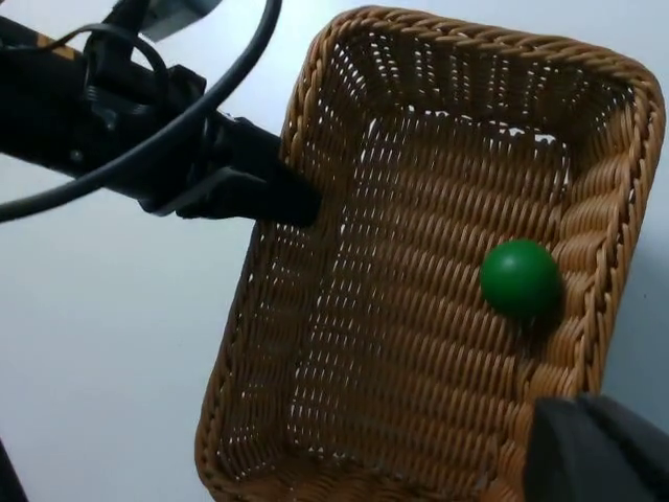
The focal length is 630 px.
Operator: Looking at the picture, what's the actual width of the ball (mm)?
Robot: Approximately 46 mm.
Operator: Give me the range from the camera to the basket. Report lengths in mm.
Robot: About 424 mm from the camera.
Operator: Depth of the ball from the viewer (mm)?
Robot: 369 mm.
